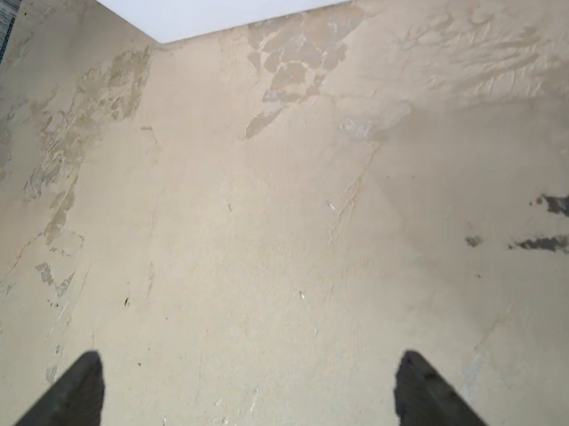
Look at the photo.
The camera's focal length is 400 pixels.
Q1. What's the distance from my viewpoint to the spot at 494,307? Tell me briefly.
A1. Somewhere near 20 centimetres.

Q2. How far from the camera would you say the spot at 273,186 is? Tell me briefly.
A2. It's 27 centimetres away.

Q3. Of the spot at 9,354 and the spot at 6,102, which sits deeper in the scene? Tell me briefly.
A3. The more distant is the spot at 6,102.

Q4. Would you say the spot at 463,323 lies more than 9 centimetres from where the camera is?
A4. yep

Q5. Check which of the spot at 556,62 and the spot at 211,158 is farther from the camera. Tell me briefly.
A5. The more distant is the spot at 211,158.

